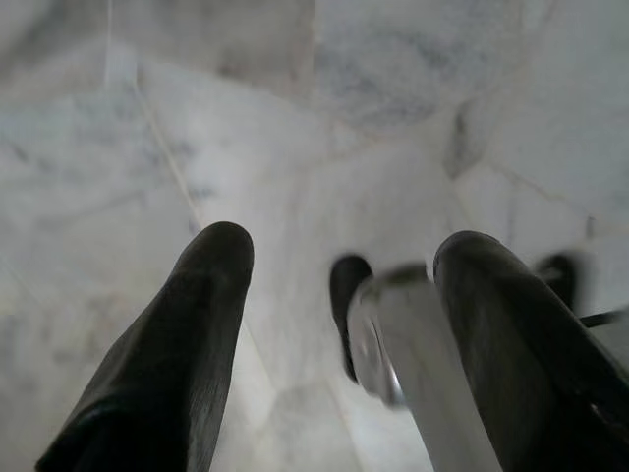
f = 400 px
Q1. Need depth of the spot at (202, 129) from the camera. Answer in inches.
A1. 24.2 in

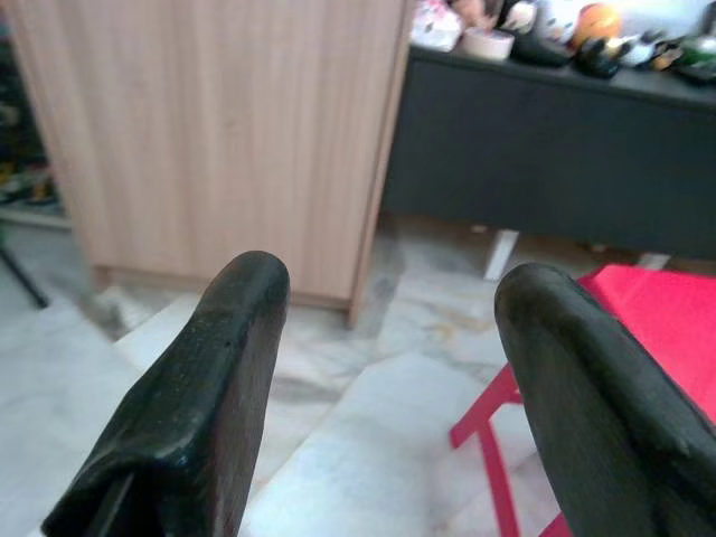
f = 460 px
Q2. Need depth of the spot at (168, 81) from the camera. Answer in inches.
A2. 28.0 in

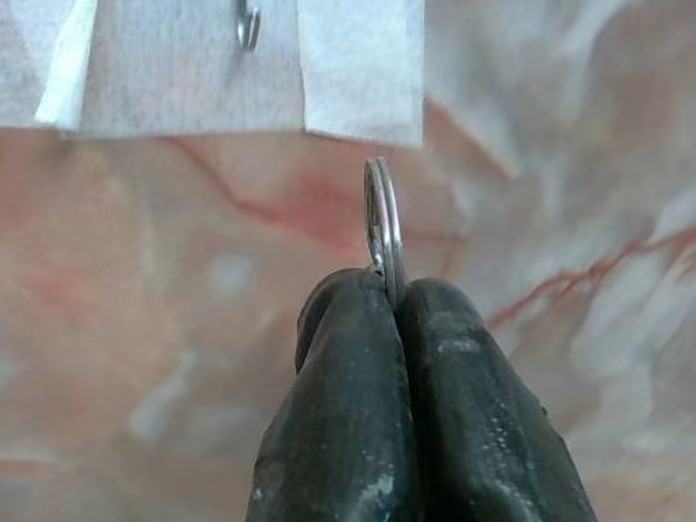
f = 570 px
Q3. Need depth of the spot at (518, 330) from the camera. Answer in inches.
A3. 8.0 in

